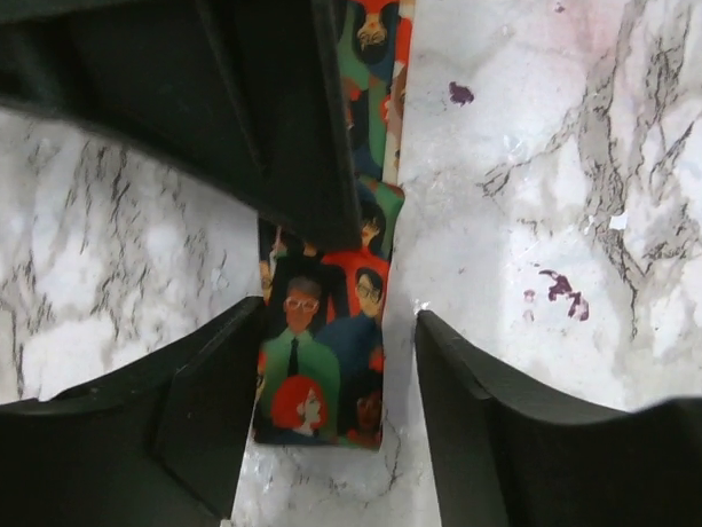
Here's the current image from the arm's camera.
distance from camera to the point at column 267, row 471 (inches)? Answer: 6.1 inches.
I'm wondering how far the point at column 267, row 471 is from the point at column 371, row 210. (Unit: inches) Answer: 3.8 inches.
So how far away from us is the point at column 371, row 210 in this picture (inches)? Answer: 5.6 inches.
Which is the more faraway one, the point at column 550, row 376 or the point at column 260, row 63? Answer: The point at column 550, row 376.
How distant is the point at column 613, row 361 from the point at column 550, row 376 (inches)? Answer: 1.0 inches.
